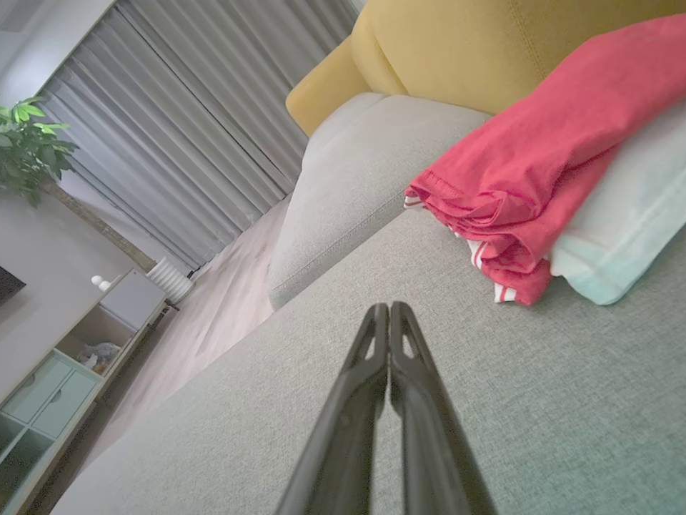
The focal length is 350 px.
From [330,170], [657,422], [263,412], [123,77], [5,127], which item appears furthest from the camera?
[123,77]

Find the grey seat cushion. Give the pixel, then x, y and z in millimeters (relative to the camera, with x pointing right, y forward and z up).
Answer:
[242, 405], at (-89, 313, -131)

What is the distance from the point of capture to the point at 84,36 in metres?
3.217

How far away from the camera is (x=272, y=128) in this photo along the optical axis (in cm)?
354.5

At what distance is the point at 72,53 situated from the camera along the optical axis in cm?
328.4

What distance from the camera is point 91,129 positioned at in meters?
3.525

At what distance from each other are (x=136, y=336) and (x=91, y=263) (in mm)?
949

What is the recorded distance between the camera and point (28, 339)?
7.714 ft

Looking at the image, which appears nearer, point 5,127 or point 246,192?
point 5,127

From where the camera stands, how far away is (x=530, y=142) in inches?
7.91

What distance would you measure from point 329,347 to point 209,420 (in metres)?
0.154

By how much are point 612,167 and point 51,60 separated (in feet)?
14.316

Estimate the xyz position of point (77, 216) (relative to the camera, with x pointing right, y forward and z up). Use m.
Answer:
(-2.297, 3.322, 0.350)

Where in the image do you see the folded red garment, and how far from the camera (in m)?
(570,136), 0.180 m

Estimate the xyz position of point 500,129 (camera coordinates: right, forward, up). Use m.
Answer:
(0.100, 0.219, 0.081)

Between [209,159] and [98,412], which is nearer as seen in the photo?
[98,412]

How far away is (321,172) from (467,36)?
52.5 cm

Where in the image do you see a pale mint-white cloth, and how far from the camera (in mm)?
(642, 207), 160 mm

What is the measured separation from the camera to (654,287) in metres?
0.146

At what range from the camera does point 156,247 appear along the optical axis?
3881mm
